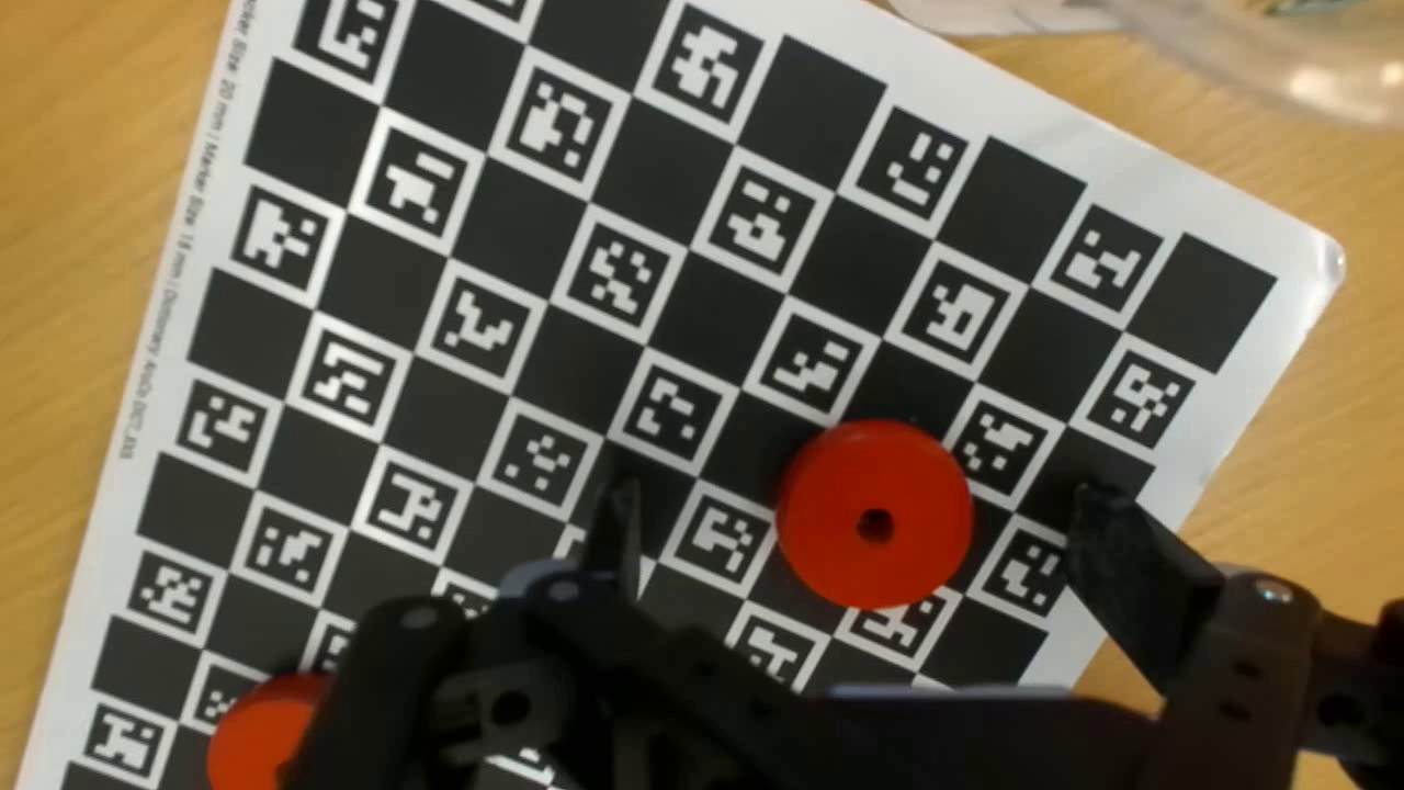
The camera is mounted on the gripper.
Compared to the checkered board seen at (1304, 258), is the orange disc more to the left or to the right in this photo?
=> left
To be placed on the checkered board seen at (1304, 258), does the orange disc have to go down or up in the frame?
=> up
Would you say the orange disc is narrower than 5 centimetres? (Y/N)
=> Y.
